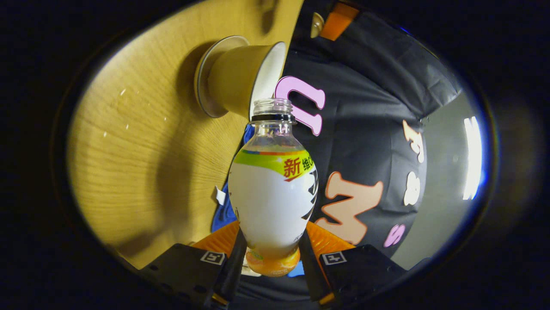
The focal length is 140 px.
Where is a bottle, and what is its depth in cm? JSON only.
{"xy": [272, 181], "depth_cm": 7.2}
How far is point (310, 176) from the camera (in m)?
0.079
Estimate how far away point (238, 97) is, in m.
0.088
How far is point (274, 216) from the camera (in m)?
0.076
